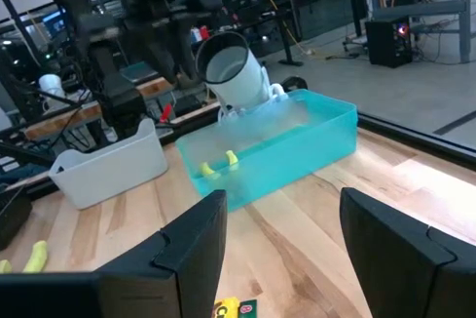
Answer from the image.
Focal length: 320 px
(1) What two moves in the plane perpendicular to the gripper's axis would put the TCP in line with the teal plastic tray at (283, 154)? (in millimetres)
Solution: Shift 22 millimetres to the right and 95 millimetres down.
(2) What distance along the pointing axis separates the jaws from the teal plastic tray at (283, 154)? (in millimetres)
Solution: It's 298 millimetres.
